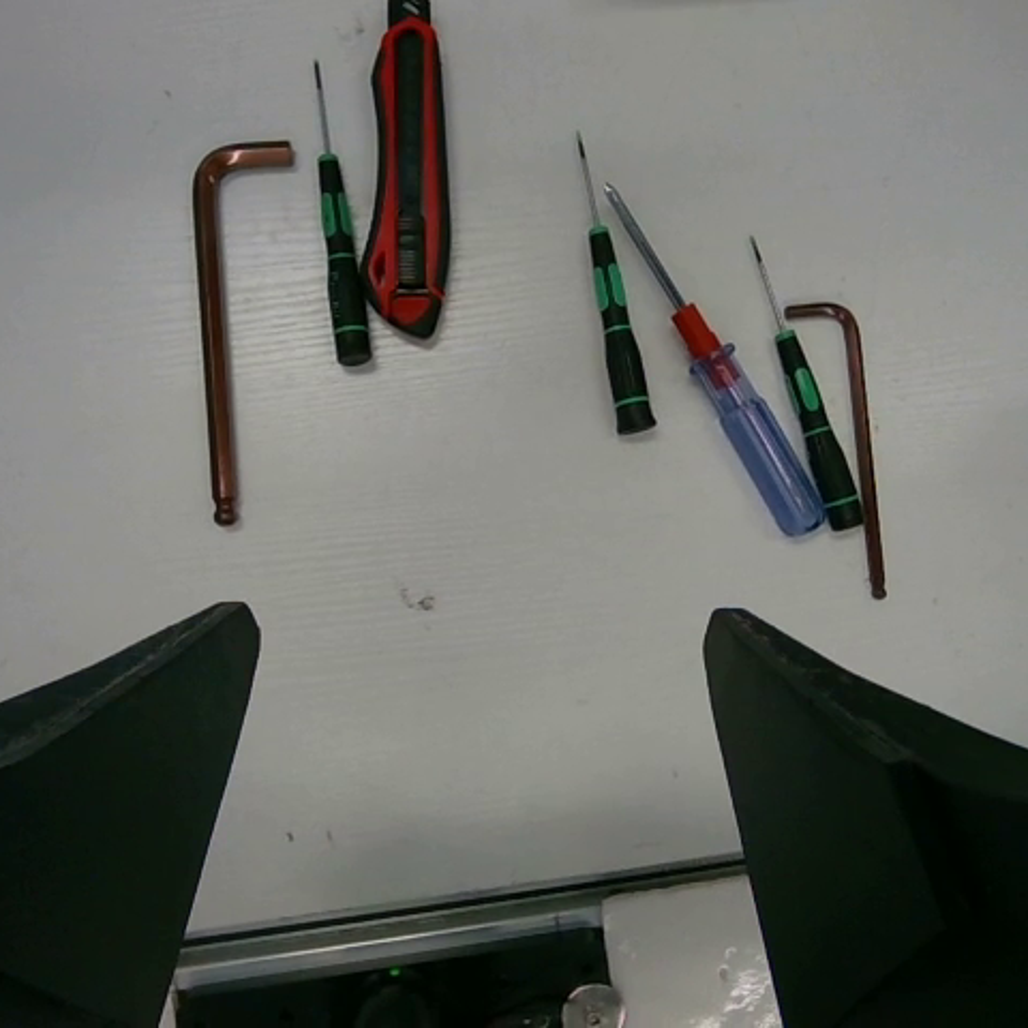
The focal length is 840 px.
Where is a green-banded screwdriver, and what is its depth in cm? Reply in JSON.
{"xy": [834, 480], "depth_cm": 38.9}
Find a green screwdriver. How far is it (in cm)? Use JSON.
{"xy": [343, 283], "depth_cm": 37.9}
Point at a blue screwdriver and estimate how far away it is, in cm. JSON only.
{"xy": [754, 429], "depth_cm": 38.8}
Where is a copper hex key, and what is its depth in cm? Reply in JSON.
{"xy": [245, 155], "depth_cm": 38.7}
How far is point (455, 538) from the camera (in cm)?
39.3
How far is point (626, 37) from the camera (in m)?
0.401
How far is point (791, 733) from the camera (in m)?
0.107
